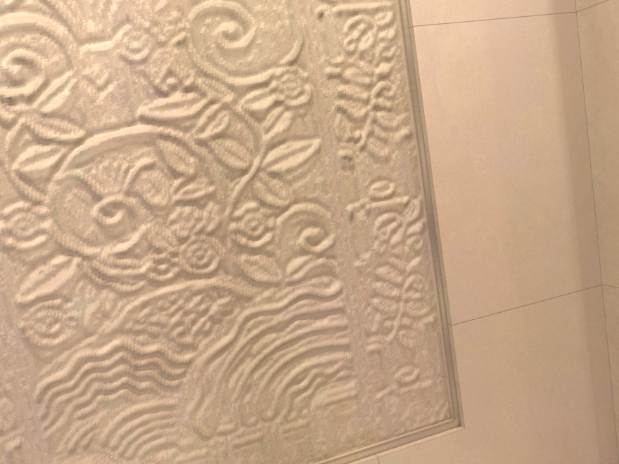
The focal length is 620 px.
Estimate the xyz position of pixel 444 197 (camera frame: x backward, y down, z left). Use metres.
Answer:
(-1.34, -0.07, -0.29)

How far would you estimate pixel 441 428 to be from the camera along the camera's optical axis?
138cm

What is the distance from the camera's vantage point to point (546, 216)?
1428 mm

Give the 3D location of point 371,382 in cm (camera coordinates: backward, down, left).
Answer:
(-133, 32, -13)

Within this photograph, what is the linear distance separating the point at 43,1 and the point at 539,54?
1.02m

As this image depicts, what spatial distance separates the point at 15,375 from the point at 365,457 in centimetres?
71

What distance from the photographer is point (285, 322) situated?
1.26 m

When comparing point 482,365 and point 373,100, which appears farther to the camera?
point 482,365

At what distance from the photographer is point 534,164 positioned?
1410 millimetres

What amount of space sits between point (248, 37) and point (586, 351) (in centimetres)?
106

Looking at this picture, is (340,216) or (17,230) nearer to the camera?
(17,230)

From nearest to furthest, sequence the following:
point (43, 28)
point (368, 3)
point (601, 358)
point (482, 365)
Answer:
1. point (43, 28)
2. point (368, 3)
3. point (482, 365)
4. point (601, 358)

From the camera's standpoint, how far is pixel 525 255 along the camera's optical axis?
1415 mm

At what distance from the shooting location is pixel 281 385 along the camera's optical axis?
49.9 inches

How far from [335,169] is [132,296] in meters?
0.47

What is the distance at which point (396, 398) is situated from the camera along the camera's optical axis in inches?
53.4

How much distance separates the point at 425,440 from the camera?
1.36m

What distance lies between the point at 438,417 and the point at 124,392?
69 centimetres

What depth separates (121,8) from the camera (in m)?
1.13

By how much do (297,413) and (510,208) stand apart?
0.65 m

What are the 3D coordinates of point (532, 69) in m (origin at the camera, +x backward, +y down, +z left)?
(-1.39, -0.36, -0.50)

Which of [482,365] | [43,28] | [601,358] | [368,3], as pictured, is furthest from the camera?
[601,358]

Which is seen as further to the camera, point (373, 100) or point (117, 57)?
point (373, 100)
